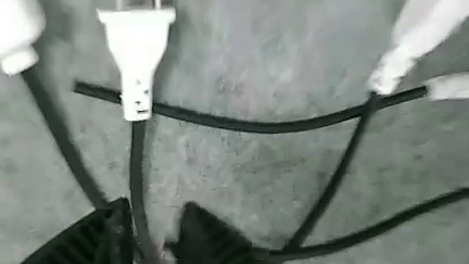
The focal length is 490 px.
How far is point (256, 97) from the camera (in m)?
0.18
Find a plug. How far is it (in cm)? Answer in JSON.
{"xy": [137, 32], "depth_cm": 15.8}
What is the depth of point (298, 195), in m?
0.20
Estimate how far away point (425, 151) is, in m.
0.19
